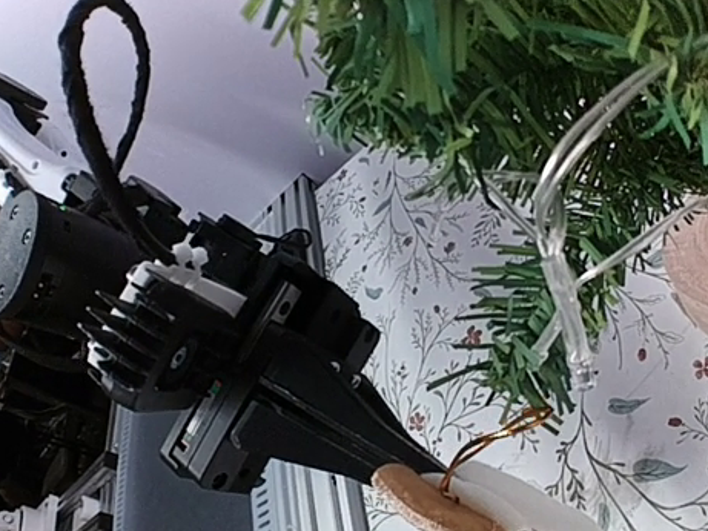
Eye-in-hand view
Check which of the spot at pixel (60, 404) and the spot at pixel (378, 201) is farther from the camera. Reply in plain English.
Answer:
From the camera's viewpoint, the farther of the spot at pixel (60, 404) and the spot at pixel (378, 201) is the spot at pixel (60, 404).
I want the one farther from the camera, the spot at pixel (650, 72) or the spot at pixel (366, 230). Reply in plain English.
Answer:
Of the spot at pixel (650, 72) and the spot at pixel (366, 230), the camera is farther from the spot at pixel (366, 230).
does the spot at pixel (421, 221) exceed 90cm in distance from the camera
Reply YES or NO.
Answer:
NO
